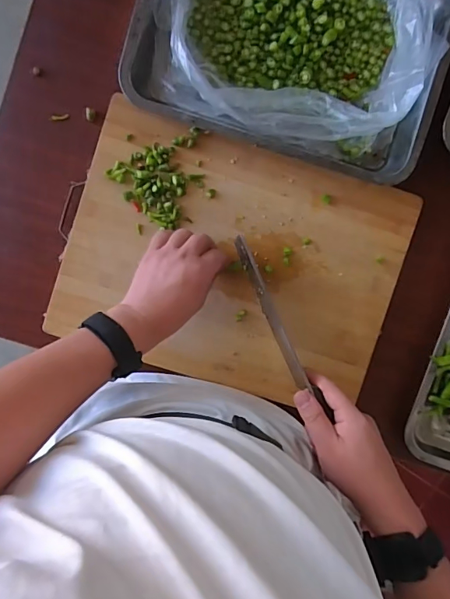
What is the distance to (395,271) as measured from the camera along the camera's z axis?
549mm

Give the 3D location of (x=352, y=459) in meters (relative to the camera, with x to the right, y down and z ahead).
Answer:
(0.121, 0.151, 0.416)

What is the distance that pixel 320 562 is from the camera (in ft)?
0.88

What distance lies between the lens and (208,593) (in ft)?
0.73

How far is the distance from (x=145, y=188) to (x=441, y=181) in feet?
1.26

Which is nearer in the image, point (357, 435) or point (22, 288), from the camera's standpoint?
point (357, 435)

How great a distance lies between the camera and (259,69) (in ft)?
1.73

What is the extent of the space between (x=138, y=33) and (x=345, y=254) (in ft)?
1.15

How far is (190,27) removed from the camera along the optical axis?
20.55 inches

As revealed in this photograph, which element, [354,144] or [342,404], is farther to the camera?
[354,144]

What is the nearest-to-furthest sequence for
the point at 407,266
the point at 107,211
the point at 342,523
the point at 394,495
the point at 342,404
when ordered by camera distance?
the point at 342,523, the point at 394,495, the point at 342,404, the point at 107,211, the point at 407,266

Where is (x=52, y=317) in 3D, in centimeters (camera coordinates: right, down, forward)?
(-20.8, 2.2, 53.0)

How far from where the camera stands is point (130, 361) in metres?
0.42

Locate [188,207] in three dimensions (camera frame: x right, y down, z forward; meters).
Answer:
(-0.044, -0.111, 0.527)

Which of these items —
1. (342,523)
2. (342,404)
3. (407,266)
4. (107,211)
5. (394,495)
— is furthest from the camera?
(407,266)

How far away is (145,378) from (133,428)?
0.611 feet

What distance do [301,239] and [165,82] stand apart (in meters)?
0.25

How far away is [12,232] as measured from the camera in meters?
0.54

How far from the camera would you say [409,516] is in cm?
39.5

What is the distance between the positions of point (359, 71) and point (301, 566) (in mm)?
530

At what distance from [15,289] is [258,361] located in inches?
12.22

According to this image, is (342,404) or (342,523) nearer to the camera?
(342,523)

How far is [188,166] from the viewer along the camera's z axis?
0.53 m
